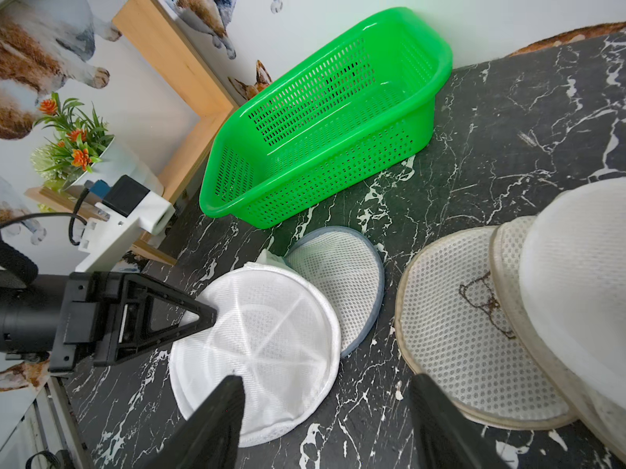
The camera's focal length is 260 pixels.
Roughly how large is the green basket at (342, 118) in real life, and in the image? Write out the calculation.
Actual size ≈ 36.3 cm
Edge pixels: (204, 212), (448, 46)
Size in the image = √((448 - 204)² + (212 - 46)²) = 295 px
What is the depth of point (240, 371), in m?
0.249
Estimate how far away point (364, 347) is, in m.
0.271
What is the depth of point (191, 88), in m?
0.613
